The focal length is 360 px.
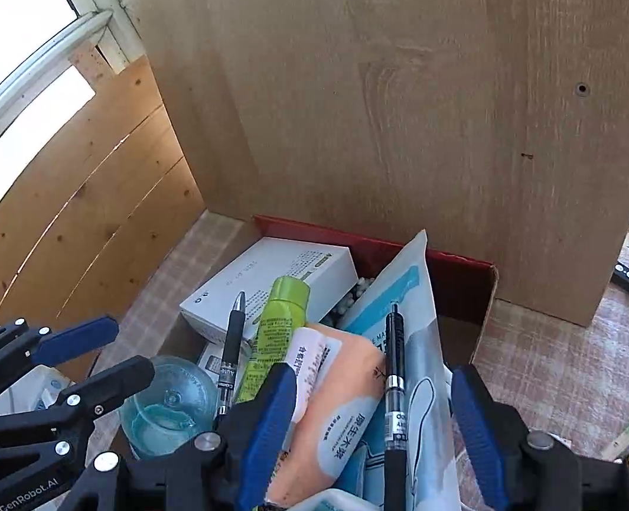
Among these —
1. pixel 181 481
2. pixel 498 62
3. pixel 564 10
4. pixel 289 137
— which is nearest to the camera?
pixel 181 481

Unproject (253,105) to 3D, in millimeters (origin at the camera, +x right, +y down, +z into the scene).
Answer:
(-67, -154, 350)

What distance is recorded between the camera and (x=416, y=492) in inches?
5.53

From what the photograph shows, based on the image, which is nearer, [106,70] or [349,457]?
[349,457]

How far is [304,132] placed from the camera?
12.98 inches

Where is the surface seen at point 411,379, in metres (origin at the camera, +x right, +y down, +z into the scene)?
(0.052, 0.067, 0.183)

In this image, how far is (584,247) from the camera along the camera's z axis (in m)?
0.213

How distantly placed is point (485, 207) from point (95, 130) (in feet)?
1.724

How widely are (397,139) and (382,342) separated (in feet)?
0.509

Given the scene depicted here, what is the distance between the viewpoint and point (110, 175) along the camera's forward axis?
0.477 m

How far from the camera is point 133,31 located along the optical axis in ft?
1.491

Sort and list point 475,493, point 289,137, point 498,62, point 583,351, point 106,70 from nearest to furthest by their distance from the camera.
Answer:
1. point 498,62
2. point 475,493
3. point 583,351
4. point 289,137
5. point 106,70

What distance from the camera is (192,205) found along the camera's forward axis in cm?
57.4

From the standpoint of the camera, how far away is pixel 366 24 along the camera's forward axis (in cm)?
21.9

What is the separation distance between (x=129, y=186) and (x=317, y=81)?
360mm

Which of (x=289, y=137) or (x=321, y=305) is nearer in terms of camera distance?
(x=321, y=305)

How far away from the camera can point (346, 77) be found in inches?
10.31

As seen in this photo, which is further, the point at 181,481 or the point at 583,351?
the point at 583,351

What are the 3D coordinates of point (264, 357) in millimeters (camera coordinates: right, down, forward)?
(-33, 64, 226)

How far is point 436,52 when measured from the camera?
202mm

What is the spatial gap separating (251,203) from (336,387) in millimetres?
337

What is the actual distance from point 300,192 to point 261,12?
197 mm

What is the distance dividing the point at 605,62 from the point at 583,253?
144 mm
